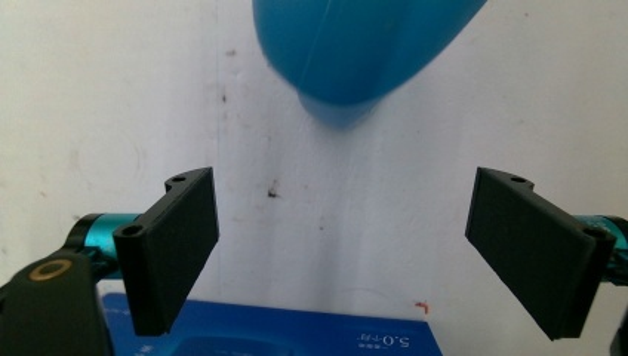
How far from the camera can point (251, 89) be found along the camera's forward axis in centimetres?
22.8

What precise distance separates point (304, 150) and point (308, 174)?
0.68 inches

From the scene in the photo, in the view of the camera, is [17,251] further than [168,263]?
Yes

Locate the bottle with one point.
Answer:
(356,51)

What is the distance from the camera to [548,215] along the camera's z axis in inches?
2.91

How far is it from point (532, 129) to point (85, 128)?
32.2cm

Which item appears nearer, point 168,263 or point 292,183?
point 168,263

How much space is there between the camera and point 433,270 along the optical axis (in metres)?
0.233

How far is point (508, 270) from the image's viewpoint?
0.286ft

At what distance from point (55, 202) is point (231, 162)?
0.472 feet

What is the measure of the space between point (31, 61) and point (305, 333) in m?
0.280

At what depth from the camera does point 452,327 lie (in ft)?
0.775

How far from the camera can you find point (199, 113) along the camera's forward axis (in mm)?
232

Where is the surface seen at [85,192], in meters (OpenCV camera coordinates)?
(-0.175, 0.011, 0.244)

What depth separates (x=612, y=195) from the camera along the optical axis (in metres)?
0.219

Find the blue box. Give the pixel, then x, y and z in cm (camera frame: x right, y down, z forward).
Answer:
[283,334], at (-2.0, 10.3, 21.1)

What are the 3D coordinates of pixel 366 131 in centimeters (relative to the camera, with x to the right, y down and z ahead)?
(3.7, -3.3, 22.6)

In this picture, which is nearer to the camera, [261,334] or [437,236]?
[261,334]

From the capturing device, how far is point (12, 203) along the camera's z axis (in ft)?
0.819
